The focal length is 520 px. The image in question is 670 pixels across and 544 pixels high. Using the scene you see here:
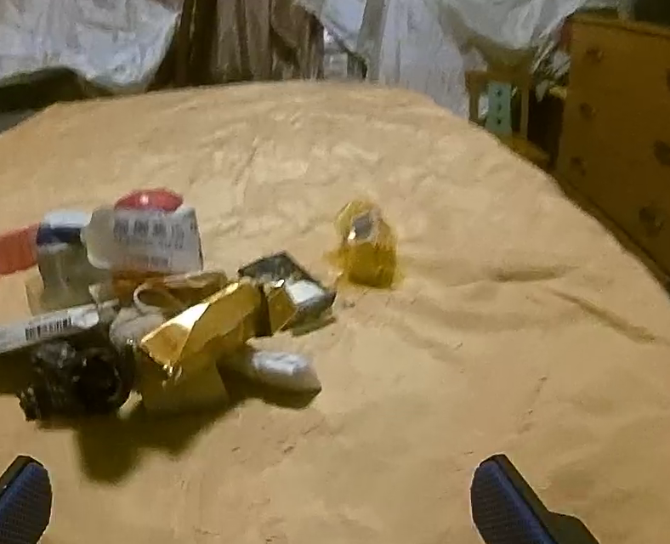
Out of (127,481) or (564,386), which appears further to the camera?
(564,386)

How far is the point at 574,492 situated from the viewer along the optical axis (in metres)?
0.231

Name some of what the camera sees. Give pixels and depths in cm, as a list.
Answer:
- white bag (150, 237): 32.0 cm
- tan blanket (431, 411): 28.4 cm
- long white box (31, 331): 28.1 cm
- gold foil wrapper (210, 331): 27.0 cm
- black crumpled wrapper (74, 377): 25.4 cm
- yellow wrapper (367, 241): 41.0 cm

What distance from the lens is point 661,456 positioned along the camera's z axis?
0.813ft

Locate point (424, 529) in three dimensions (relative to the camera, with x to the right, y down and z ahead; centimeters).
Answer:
(4.4, 11.6, 21.6)

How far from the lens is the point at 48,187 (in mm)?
635

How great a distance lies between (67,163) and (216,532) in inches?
28.28

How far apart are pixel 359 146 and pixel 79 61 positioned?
1.481 m

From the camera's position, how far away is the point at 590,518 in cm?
21.7

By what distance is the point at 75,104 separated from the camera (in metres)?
1.285

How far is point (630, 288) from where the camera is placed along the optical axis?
0.410 metres

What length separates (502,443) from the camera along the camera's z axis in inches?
10.34

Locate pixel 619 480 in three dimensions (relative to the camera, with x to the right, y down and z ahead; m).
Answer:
(0.159, 0.108, 0.236)

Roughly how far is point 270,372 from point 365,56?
1.963 metres

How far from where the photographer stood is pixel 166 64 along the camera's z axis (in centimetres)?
199.5

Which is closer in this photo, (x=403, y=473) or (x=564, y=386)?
(x=403, y=473)

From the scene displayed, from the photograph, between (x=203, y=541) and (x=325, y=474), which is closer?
(x=203, y=541)

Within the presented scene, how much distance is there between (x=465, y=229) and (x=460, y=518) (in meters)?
0.343
